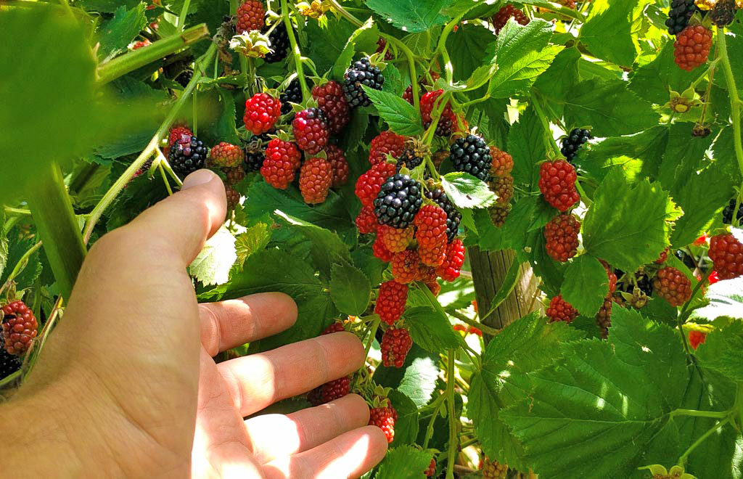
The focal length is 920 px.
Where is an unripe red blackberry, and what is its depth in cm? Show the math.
Pixel: (559, 184)
Edges: (551, 161), (567, 210)
Size in pixels = sqrt((567 - 551)**2 + (210 - 161)**2) = 52 px
True size ~ 2.2 cm
Depth = focal length * true size / size in pixels = 920 * 2.2 / 52 = 38.9 cm
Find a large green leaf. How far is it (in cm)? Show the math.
Pixel: (602, 403)
Edges: (528, 461), (678, 342)
Size in pixels = sqrt((678 - 528)**2 + (461 - 342)**2) = 191 px
True size ~ 8.1 cm
Depth = focal length * true size / size in pixels = 920 * 8.1 / 191 = 39.0 cm
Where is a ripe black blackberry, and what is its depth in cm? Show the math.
Pixel: (450, 211)
Edges: (436, 189), (456, 236)
Size in pixels = sqrt((456 - 436)**2 + (236 - 189)**2) = 51 px
True size ~ 2.1 cm
Depth = focal length * true size / size in pixels = 920 * 2.1 / 51 = 37.9 cm
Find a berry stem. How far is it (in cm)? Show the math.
Pixel: (150, 146)
Edges: (83, 241), (215, 44)
Size in pixels = sqrt((215 - 83)**2 + (241 - 44)**2) = 237 px
True size ~ 11.1 cm
Depth = focal length * true size / size in pixels = 920 * 11.1 / 237 = 43.1 cm
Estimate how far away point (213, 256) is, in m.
0.445
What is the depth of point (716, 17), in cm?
40.4
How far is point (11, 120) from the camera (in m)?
0.164
